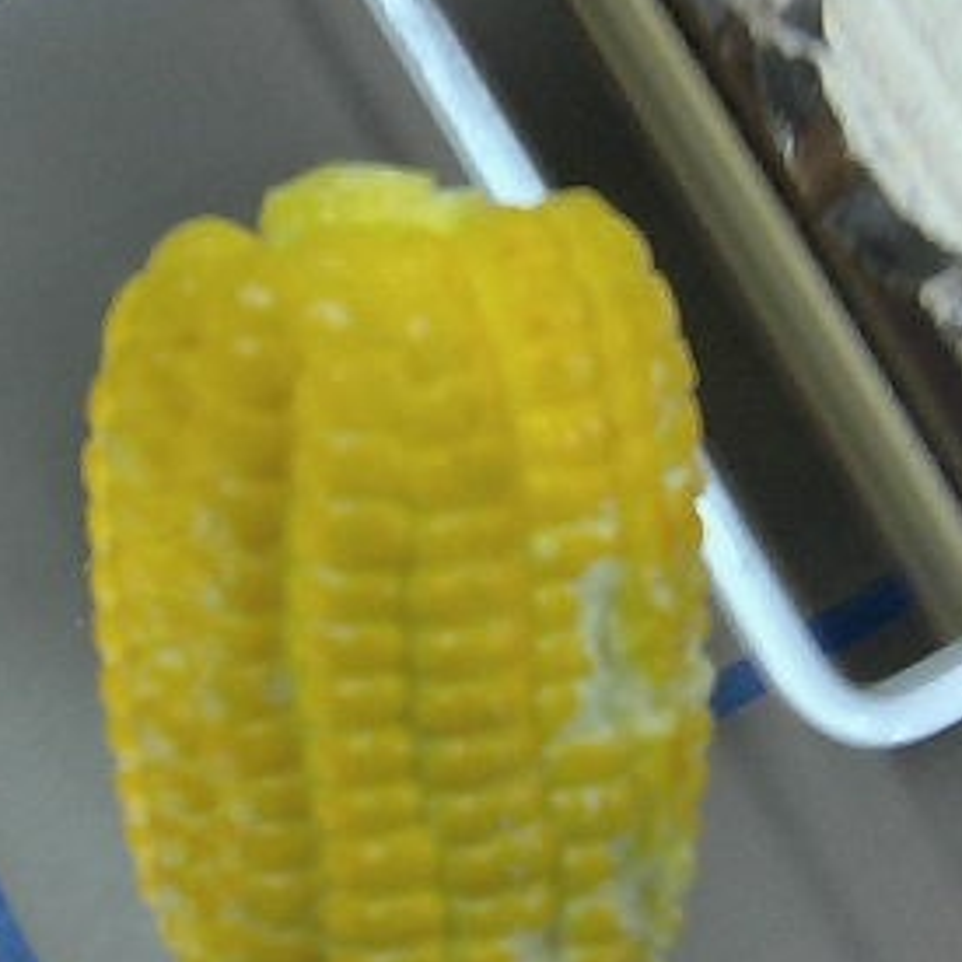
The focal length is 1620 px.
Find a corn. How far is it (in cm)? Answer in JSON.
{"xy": [390, 456], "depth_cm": 11.3}
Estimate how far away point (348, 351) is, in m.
0.114
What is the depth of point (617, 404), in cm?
11.9
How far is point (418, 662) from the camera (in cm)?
11.6
